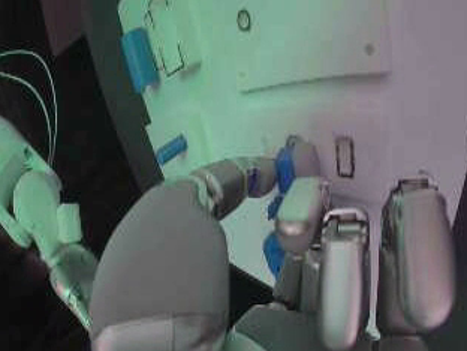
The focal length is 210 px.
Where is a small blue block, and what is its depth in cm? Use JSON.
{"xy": [136, 47], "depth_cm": 20.0}
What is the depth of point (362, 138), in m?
0.11
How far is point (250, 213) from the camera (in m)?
0.23
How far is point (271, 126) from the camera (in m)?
0.15
